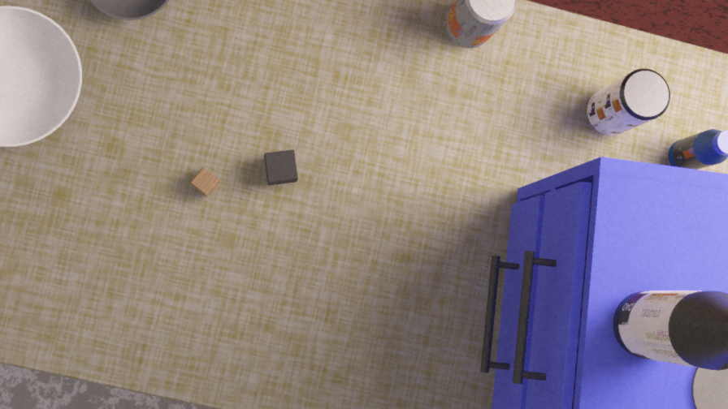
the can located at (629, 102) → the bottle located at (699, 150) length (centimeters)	12.5
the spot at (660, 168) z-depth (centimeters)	96.9
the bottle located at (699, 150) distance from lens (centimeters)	120.1
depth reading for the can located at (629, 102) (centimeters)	115.8
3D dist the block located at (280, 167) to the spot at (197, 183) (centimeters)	10.6
